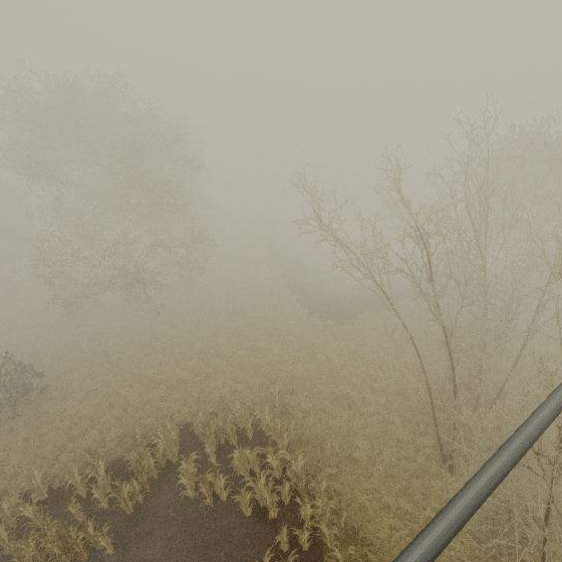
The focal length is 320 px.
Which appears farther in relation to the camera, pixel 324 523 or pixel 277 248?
pixel 277 248

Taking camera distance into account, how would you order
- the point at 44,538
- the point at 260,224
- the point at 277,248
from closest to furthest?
the point at 44,538 → the point at 277,248 → the point at 260,224

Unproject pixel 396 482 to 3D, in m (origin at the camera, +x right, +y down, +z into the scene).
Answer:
(4.44, 7.70, 12.19)

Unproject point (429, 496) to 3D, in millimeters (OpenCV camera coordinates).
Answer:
(5391, 7833, 11561)

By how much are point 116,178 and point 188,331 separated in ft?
41.0

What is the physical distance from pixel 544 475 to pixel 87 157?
2664cm

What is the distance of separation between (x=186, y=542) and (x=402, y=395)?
11142 millimetres

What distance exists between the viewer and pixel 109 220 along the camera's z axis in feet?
90.9

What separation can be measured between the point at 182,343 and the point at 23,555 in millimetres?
13256

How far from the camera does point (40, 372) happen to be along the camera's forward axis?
1984cm

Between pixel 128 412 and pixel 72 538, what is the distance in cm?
708

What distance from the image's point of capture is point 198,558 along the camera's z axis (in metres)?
10.8

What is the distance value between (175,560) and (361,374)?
11.4m

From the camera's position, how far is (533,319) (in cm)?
1211

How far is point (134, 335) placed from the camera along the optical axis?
25242 mm

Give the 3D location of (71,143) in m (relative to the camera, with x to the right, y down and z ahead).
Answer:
(-14.11, -9.30, 21.98)

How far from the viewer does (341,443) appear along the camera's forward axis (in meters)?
13.6

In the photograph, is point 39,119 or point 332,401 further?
point 39,119

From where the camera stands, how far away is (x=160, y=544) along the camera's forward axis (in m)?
11.4

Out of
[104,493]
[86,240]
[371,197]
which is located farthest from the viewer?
[371,197]

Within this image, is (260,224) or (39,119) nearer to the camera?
(39,119)

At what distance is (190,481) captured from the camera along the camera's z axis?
41.3 ft
